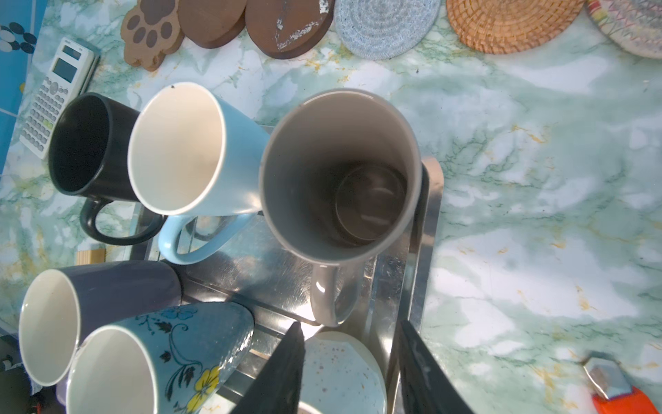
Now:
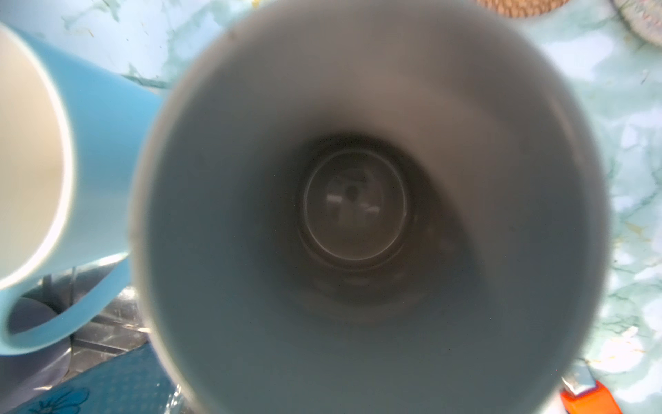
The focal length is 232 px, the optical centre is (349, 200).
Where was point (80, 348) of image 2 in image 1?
[187, 299]
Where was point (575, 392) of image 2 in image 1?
[606, 396]
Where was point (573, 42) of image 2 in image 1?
[567, 65]
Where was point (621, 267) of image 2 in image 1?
[649, 265]
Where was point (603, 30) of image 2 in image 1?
[595, 53]
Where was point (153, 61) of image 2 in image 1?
[253, 108]
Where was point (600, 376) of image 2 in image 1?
[641, 385]
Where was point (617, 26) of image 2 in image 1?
[609, 48]
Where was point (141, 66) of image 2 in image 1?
[247, 111]
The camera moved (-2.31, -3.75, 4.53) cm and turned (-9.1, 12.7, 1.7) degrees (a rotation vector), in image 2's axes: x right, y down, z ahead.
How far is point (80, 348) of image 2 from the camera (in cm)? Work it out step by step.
Same point in image 1: (187, 299)
Lens distortion: small, but non-square pixels can throw off triangulation
Estimated depth ≈ 18.6 cm
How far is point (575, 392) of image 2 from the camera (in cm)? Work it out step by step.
Same point in image 1: (606, 396)
Lens distortion: small, but non-square pixels can throw off triangulation
Estimated depth ≈ 16.5 cm
